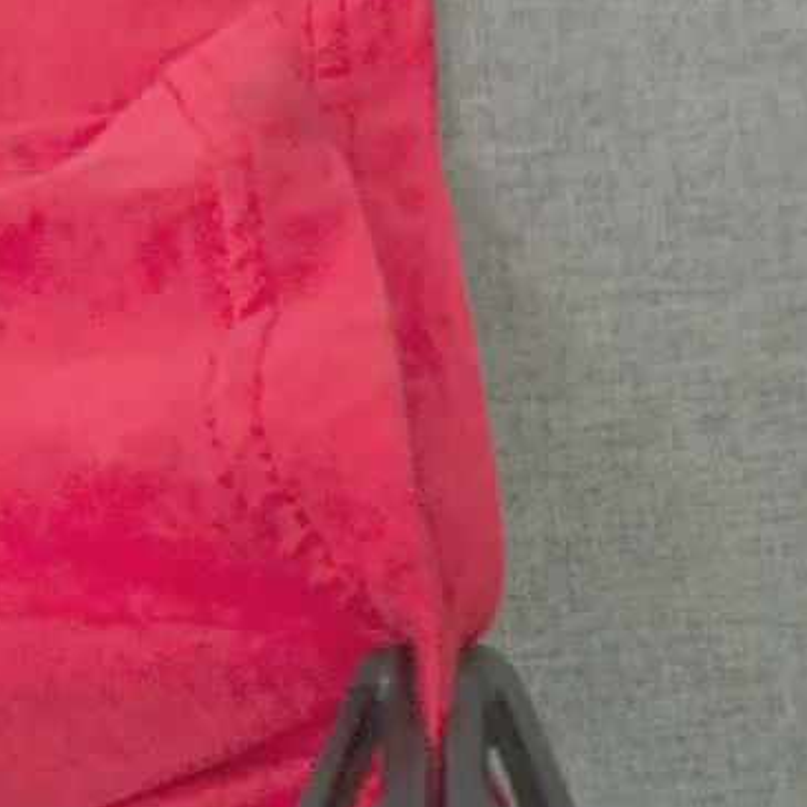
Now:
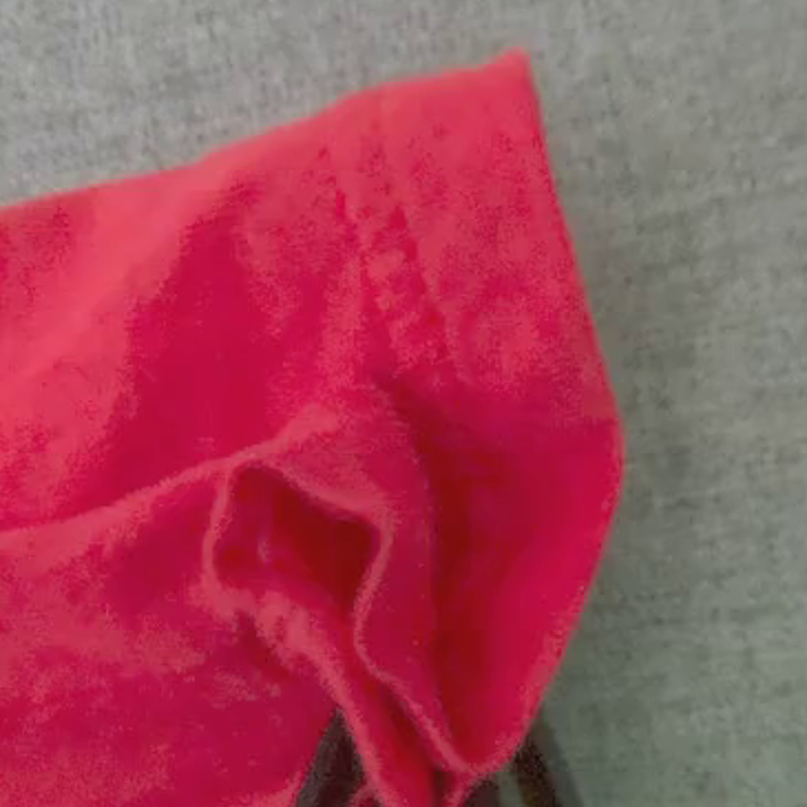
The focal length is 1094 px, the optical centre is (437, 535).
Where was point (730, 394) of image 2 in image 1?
[542, 269]
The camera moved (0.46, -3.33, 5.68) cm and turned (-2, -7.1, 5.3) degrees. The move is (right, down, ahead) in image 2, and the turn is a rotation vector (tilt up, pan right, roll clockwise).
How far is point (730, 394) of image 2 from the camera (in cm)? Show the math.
Same point in image 1: (542, 269)
Lens distortion: small
With the camera's turn undone = (542, 269) rotated by (2, 7.1, -5.3) degrees = (655, 208)
Disparity in y = 208 - 394 = -186 px
Pixels from centre = 208 - 535 = -327 px
Depth = (focal length · move down - pixels from centre · move ahead) / disparity = (1094 · (-3.33) - (-327) · 5.68) / (-186) = (-3643.02 - (-1857.36)) / (-186) = -1785.66 / (-186) = 9.6 cm
